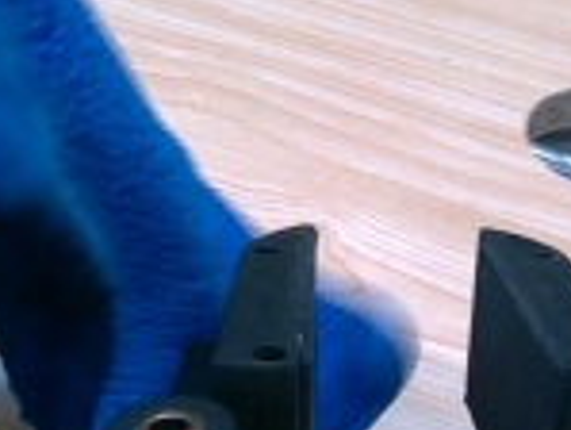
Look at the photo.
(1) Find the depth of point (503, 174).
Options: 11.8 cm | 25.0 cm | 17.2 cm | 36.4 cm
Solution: 25.0 cm
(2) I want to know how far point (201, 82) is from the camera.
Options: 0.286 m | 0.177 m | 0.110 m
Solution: 0.286 m
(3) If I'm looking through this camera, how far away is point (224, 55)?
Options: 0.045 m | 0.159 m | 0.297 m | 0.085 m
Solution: 0.297 m
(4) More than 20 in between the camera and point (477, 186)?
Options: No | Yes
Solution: No
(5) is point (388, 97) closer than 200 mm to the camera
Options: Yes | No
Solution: No
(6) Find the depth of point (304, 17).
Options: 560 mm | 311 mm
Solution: 311 mm
